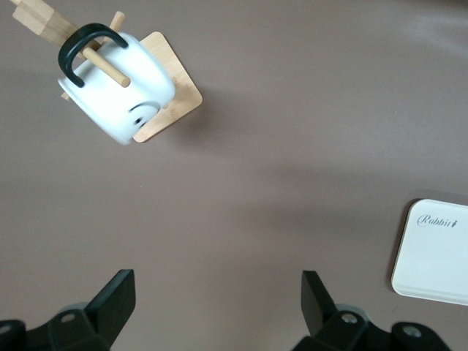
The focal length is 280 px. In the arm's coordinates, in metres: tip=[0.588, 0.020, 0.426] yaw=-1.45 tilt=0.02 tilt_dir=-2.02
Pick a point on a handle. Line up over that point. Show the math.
Handle: pixel (91, 31)
Going straight down, the gripper lands at: (228, 187)
Gap right in the picture ≈ -0.115 m
Gap up in the picture ≈ 0.187 m
Picture right, in the arm's axes = (cos(yaw), sin(yaw)) = (cos(-1.45), sin(-1.45)) = (0.121, -0.993)
Picture up, in the arm's axes = (-sin(yaw), cos(yaw)) = (0.993, 0.121)
Move = gap right × picture right + gap up × picture up = -0.115 × (0.121, -0.993) + 0.187 × (0.993, 0.121) = (0.172, 0.137) m
Goal = tip + move = (0.588, 0.020) + (0.172, 0.137) = (0.760, 0.157) m
Distance to move = √(0.172² + 0.137²) = 0.220 m
Lined up before the move (within 0.02 m)? 0.220 ≥ 0.02, so no
